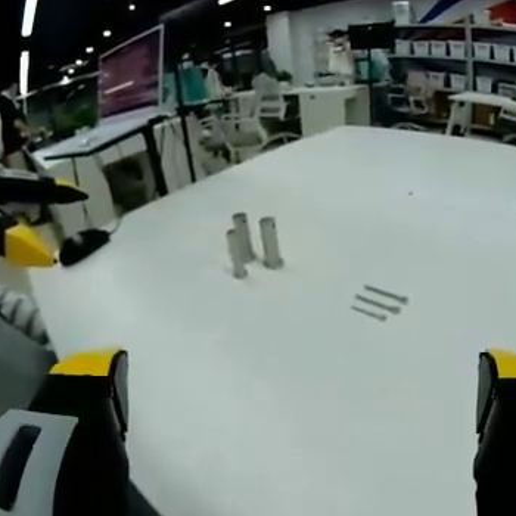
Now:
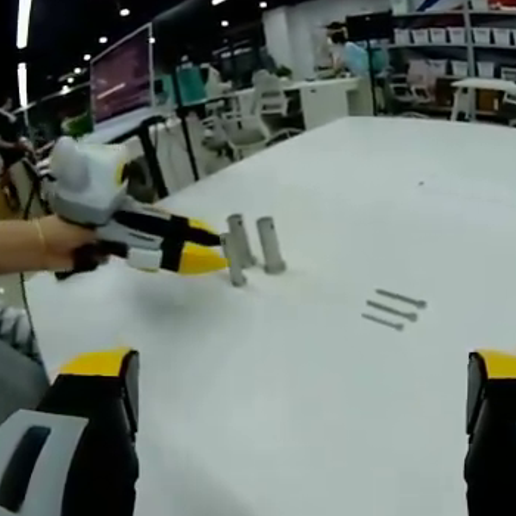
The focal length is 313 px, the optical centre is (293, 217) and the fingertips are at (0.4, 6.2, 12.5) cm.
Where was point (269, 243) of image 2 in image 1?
[269, 241]
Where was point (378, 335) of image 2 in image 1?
[364, 327]
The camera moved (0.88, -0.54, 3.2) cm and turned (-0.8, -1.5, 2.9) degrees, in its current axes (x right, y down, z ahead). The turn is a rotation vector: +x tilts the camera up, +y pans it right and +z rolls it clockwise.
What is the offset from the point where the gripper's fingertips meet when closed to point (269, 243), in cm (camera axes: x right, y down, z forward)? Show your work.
Same point in image 1: (269, 241)
Lens distortion: small
Without the rotation = (269, 241) rotated by (0.8, 1.5, -2.9) degrees = (278, 238)
Disparity in x = 278 - 269 = 9 px, too small to triangulate
Estimated depth ≈ 34.5 cm
Right of the camera = (x - centre x) * depth / focal length = (269 - 293) * 34.5 / 313 = -2.6 cm
Down from the camera = (y - centre y) * depth / focal length = (243 - 217) * 34.5 / 313 = 2.9 cm
Offset = (right, down, depth) - fingertips = (-2.6, 2.9, 34.5) - (0.4, 6.2, 12.5) = (-3.0, -3.3, 22.0) cm
Between the fingers? no
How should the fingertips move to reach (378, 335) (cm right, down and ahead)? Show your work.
Same point in image 1: (364, 327)
Lens distortion: too large to triangulate
Estimated depth ≈ 25.2 cm
Right of the camera ≈ 7.4 cm
Down from the camera ≈ 10.3 cm
Offset = (right, down, depth) - fingertips = (7.4, 10.3, 25.2) - (0.4, 6.2, 12.5) = (7.0, 4.1, 12.7) cm
Between the fingers? no
